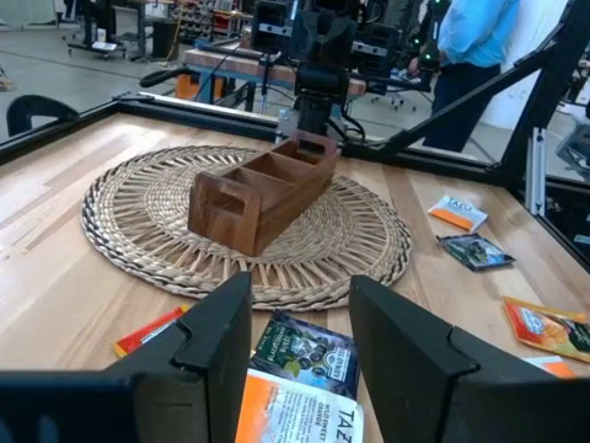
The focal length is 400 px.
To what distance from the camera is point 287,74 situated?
58.96 inches

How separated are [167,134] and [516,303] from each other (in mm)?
562

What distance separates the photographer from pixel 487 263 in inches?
17.38

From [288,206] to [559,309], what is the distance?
0.925 feet

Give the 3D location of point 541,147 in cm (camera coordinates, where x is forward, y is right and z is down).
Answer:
(62.9, 37.8, -11.4)

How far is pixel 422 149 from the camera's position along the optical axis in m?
0.745

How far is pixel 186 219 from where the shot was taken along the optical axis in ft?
1.382

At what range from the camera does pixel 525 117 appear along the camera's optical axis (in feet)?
2.121

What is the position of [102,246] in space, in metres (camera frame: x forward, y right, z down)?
(0.355, -0.177, 0.023)

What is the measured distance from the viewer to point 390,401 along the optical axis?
0.082m

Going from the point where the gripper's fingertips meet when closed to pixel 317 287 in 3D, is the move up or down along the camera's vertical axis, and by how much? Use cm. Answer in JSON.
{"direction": "down", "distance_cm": 3.8}

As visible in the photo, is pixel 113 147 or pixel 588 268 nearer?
pixel 588 268

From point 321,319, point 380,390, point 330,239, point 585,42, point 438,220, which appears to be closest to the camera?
point 380,390

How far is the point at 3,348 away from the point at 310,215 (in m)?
0.322

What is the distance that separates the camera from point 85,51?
4.299 m

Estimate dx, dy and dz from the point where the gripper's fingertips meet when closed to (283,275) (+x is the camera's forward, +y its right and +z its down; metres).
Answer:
(0.250, -0.015, 0.028)

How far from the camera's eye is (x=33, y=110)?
59.4 cm

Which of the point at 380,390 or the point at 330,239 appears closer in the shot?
the point at 380,390

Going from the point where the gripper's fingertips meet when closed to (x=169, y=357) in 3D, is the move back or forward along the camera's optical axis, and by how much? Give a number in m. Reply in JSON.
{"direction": "back", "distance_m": 0.049}

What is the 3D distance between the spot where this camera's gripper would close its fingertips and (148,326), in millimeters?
208

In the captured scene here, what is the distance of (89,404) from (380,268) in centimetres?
37.6

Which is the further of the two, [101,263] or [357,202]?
[357,202]

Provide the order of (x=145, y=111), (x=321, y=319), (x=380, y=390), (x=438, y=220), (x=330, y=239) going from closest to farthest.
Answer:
(x=380, y=390)
(x=321, y=319)
(x=330, y=239)
(x=438, y=220)
(x=145, y=111)

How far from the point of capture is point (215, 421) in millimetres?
63

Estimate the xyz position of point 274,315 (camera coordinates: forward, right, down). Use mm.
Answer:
(314, -16, 74)

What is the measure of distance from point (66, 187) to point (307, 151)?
1.020 feet

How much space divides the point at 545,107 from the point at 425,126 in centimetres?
17.5
